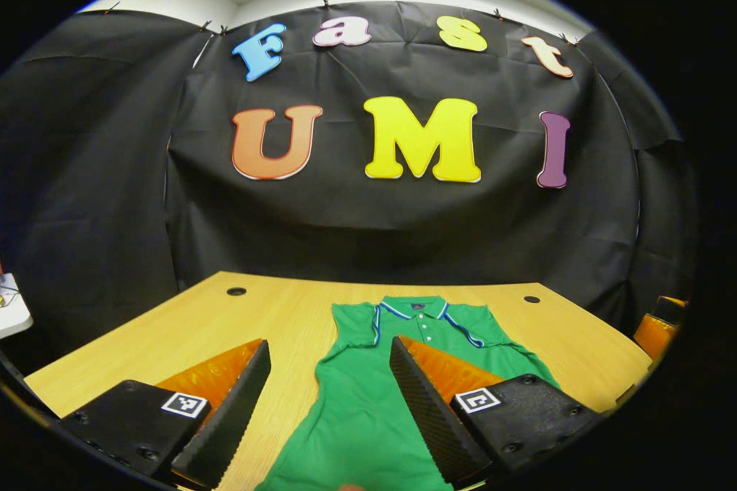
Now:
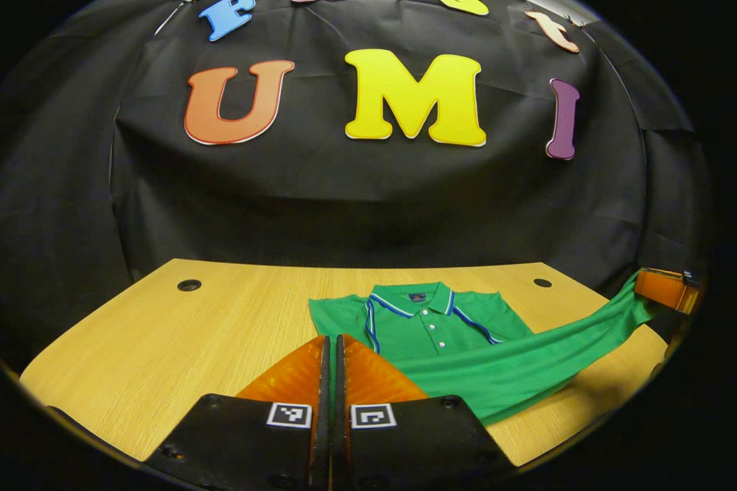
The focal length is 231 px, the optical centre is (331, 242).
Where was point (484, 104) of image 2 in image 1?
[480, 143]
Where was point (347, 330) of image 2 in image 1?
[360, 325]
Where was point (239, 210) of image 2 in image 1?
[278, 233]
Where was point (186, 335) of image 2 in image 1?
[233, 327]
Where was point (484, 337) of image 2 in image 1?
[464, 336]
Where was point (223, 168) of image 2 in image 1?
[267, 199]
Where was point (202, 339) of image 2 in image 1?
[246, 330]
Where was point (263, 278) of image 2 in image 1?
[296, 288]
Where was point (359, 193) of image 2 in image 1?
[374, 223]
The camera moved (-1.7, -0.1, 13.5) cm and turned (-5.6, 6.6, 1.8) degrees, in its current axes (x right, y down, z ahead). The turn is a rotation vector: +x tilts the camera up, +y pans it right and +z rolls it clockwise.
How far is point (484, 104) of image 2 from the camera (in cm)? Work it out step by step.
Same point in image 1: (480, 143)
Lens distortion: too large to triangulate
Estimated depth ≈ 41.0 cm
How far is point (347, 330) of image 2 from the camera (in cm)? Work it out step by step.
Same point in image 1: (360, 325)
Lens distortion: too large to triangulate
Estimated depth ≈ 34.4 cm
